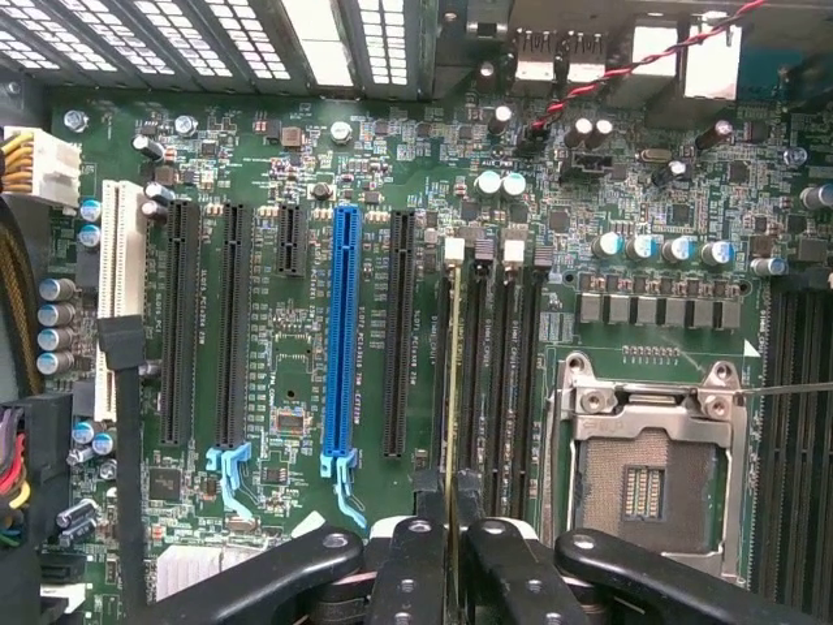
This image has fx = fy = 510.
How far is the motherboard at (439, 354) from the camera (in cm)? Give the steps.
Real size ~ 27.2 cm
Edge pixels: (42, 356), (767, 354)
Apparent size = sqrt((767 - 42)**2 + (356 - 354)**2) = 725 px
Distance = focal length * real size / apparent size = 510 * 27.2 / 725 = 19.1 cm
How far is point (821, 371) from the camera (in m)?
0.192
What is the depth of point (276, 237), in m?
0.186
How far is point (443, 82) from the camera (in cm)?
19.1
